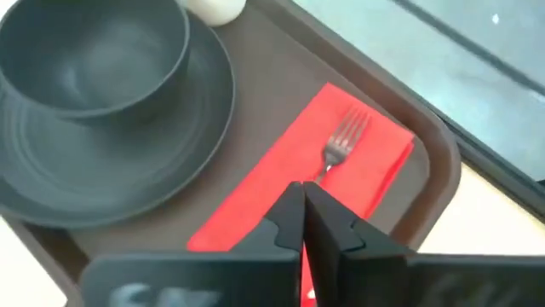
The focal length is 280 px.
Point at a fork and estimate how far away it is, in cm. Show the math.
Pixel: (343, 140)
Opposite edges: (329, 139), (348, 153)
Span in pixels = √((348 − 329)² + (153 − 139)²) = 24 px
Physical span ≈ 2.4 cm
Distance from the camera = focal length × physical span ÷ span in pixels = 280 × 2.4 ÷ 24 = 28.0 cm
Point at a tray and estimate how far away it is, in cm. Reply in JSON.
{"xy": [290, 55], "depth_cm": 32.8}
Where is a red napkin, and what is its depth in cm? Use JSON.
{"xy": [356, 182], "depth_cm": 26.9}
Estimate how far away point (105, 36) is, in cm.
26.6
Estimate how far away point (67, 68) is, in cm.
25.7
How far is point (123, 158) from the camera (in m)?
0.265
